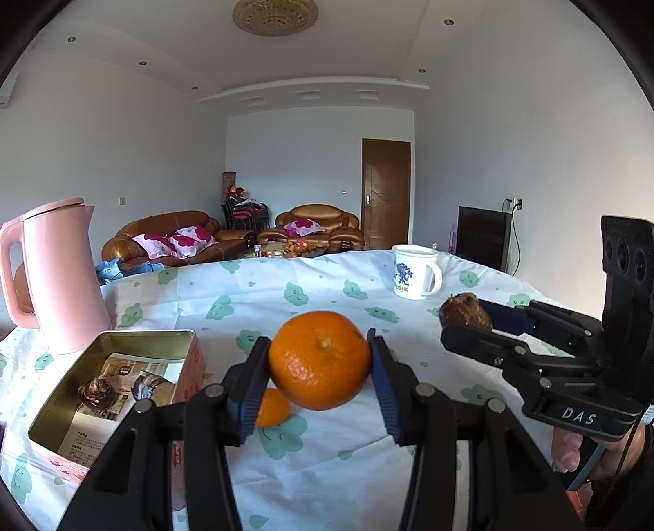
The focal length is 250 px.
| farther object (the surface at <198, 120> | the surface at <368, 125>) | the surface at <368, 125> |
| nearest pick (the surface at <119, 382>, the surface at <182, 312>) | the surface at <119, 382> |
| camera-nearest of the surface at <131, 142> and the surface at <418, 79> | the surface at <131, 142> |
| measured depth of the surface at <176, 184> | 3.02 m |
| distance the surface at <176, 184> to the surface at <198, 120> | 1.26 m |
